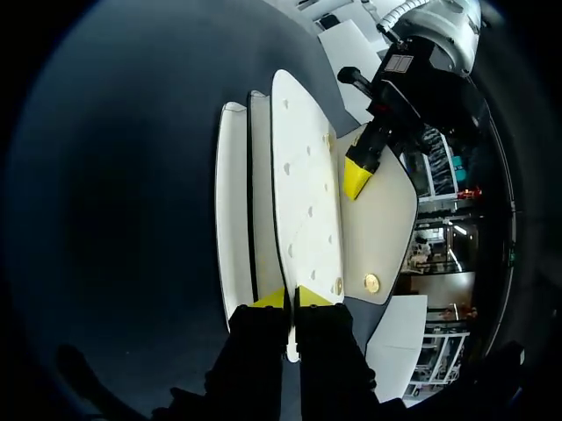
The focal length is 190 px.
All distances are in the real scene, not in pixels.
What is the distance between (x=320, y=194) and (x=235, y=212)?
67 mm

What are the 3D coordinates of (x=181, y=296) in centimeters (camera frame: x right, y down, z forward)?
(-7.4, 5.3, 10.3)

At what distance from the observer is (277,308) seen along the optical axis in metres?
0.079

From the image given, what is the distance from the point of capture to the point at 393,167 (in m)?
0.145

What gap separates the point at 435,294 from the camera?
2536mm

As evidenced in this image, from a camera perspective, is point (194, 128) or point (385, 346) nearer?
point (194, 128)

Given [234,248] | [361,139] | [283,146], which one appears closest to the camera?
[283,146]

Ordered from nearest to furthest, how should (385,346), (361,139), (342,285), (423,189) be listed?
1. (361,139)
2. (342,285)
3. (385,346)
4. (423,189)

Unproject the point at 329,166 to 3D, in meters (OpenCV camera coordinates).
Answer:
(0.038, -0.049, 0.170)

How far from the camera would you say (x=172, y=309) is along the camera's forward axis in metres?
0.096

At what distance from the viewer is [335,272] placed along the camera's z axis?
0.163 metres

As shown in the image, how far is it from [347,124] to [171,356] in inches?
18.76

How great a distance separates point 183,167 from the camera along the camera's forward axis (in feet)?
0.376

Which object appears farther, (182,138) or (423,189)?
(423,189)

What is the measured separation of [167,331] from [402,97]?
0.255 m

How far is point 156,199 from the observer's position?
9.9cm

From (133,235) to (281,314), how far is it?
98 millimetres

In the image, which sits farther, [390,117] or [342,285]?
[342,285]

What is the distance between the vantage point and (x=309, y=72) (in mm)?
282

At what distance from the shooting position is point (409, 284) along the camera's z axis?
3.078 m

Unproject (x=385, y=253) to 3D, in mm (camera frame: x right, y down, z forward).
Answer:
(85, 31, 146)

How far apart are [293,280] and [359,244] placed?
95mm

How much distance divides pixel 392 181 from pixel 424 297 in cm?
61.8
